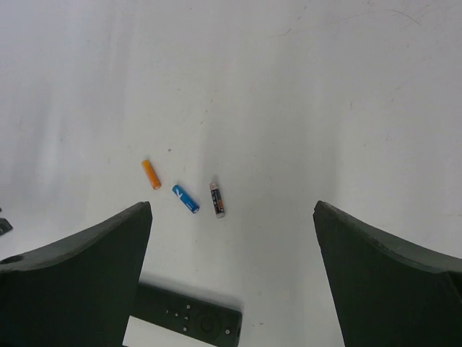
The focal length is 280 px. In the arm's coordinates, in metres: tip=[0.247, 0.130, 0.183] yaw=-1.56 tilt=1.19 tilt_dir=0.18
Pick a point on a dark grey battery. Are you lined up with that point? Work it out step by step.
Dark grey battery: at (217, 200)
Going straight down, the gripper lands at: (294, 229)
Offset right in the image ≈ -0.085 m
Offset up in the image ≈ 0.035 m
Image right, in the arm's axes = (cos(yaw), sin(yaw)) = (cos(-1.56), sin(-1.56)) = (0.011, -1.000)
Image up, in the arm's axes = (-sin(yaw), cos(yaw)) = (1.000, 0.011)
Move = offset right · image right + offset up · image up = -0.085 · (0.011, -1.000) + 0.035 · (1.000, 0.011) = (0.034, 0.085) m
New position = tip + move = (0.247, 0.130) + (0.034, 0.085) = (0.281, 0.215) m
Length of the move = √(0.034² + 0.085²) = 0.092 m
Lined up (within 0.02 m)? 0.092 ≥ 0.02, so no
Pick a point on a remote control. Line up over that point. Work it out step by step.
Remote control: at (214, 324)
Going straight down, the gripper lands at: (294, 229)
Offset right in the image ≈ -0.088 m
Offset up in the image ≈ -0.098 m
Image right, in the arm's axes = (cos(yaw), sin(yaw)) = (cos(-1.56), sin(-1.56)) = (0.011, -1.000)
Image up, in the arm's axes = (-sin(yaw), cos(yaw)) = (1.000, 0.011)
Move = offset right · image right + offset up · image up = -0.088 · (0.011, -1.000) + (-0.098) · (1.000, 0.011) = (-0.099, 0.087) m
New position = tip + move = (0.247, 0.130) + (-0.099, 0.087) = (0.148, 0.217) m
Length of the move = √((-0.099)² + 0.087²) = 0.132 m
Lined up before the move (within 0.02 m)? 0.132 ≥ 0.02, so no
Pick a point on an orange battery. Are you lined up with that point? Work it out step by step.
Orange battery: at (149, 171)
Going straight down, the gripper lands at: (294, 229)
Offset right in the image ≈ -0.182 m
Offset up in the image ≈ 0.080 m
Image right, in the arm's axes = (cos(yaw), sin(yaw)) = (cos(-1.56), sin(-1.56)) = (0.011, -1.000)
Image up, in the arm's axes = (-sin(yaw), cos(yaw)) = (1.000, 0.011)
Move = offset right · image right + offset up · image up = -0.182 · (0.011, -1.000) + 0.080 · (1.000, 0.011) = (0.078, 0.183) m
New position = tip + move = (0.247, 0.130) + (0.078, 0.183) = (0.325, 0.313) m
Length of the move = √(0.078² + 0.183²) = 0.199 m
Lined up (within 0.02 m)? 0.199 ≥ 0.02, so no
